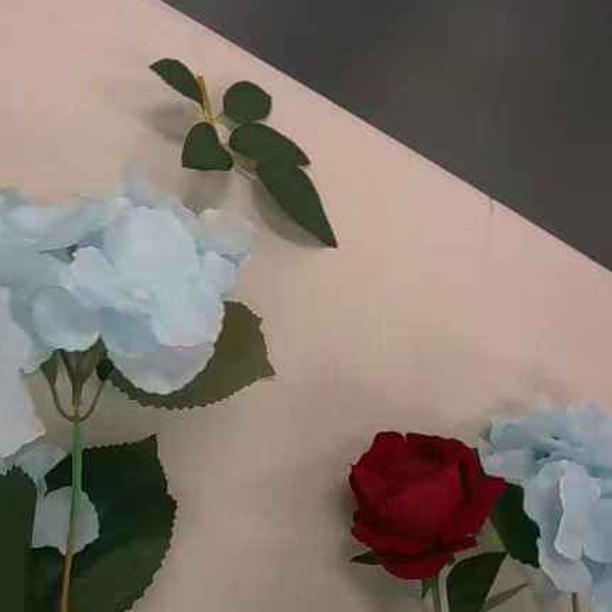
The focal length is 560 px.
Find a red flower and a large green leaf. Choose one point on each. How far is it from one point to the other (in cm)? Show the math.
Red flower: at (414, 505), depth ≈ 28.6 cm
Large green leaf: at (132, 502), depth ≈ 27.9 cm
Gap across the image ≈ 14.4 cm
Depth gap = 28.6 - 27.9 = 0.7 cm
Straight-line distance = √(gap across the image² + depth gap²) = √(14.4² + 0.7²) = 14.4 cm
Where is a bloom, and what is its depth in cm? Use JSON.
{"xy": [563, 469], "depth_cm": 32.1}
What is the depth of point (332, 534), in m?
0.340
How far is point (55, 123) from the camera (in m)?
0.323
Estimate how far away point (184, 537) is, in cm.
30.4
